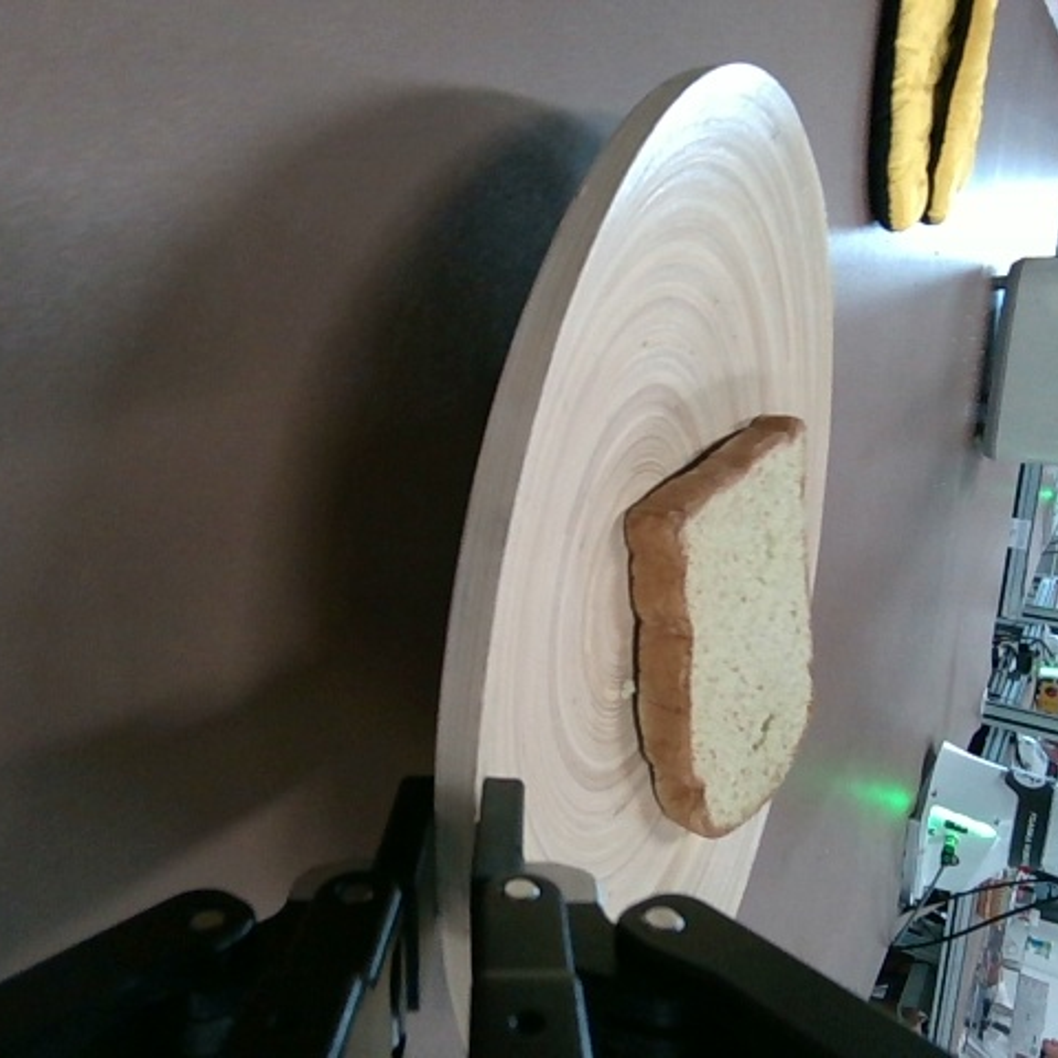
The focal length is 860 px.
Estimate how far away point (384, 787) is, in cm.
22.4
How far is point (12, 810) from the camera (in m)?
0.145
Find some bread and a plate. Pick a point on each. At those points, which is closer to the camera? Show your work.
Bread: at (748, 640), depth ≈ 31.7 cm
Plate: at (657, 441), depth ≈ 28.1 cm
Comparison: 28.1 < 31.7
Answer: plate
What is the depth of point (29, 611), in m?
0.142
